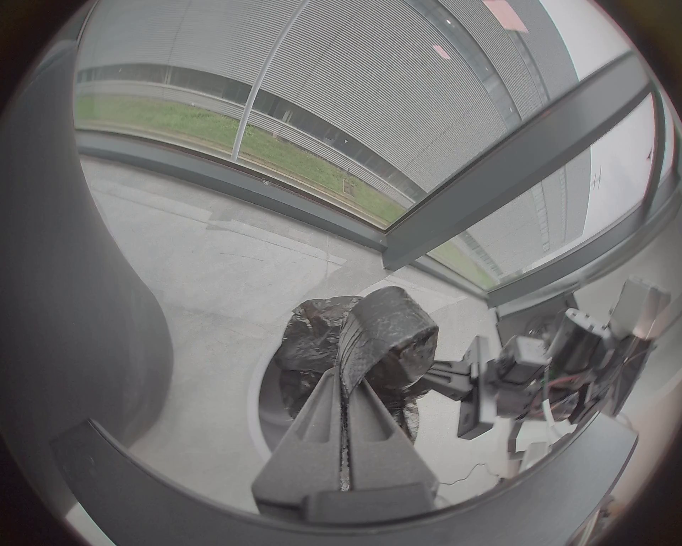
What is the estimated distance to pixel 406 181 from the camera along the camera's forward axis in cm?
54.5

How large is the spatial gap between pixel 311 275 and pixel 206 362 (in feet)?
1.07

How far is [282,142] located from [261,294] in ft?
1.33

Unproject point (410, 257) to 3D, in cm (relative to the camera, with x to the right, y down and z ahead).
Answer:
(25.1, -6.1, 63.8)

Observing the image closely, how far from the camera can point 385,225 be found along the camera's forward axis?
717 millimetres

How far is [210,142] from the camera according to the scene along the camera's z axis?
0.38 meters

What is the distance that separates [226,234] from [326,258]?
11.33 inches

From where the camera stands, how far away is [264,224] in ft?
1.57

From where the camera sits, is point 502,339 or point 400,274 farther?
point 502,339

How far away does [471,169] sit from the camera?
1.494 feet

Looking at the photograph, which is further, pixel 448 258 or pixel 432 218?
pixel 448 258

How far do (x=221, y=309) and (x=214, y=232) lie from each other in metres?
0.19

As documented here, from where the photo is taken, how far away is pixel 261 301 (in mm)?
399

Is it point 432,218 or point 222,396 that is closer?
point 222,396

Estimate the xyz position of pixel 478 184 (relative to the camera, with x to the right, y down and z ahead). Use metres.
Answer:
(0.412, -0.269, 0.437)

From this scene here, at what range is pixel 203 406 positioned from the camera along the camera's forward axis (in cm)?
24.6

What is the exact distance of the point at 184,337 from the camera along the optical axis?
0.28 meters

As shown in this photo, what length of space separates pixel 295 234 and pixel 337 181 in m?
0.21

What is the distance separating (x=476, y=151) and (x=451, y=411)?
3.250 ft

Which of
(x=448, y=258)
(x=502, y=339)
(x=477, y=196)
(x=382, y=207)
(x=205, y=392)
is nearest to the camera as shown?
(x=205, y=392)

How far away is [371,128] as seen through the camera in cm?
40.3

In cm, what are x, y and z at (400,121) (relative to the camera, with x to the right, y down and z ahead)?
(15.7, -40.0, 38.1)

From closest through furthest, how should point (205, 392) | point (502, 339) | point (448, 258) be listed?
point (205, 392), point (448, 258), point (502, 339)
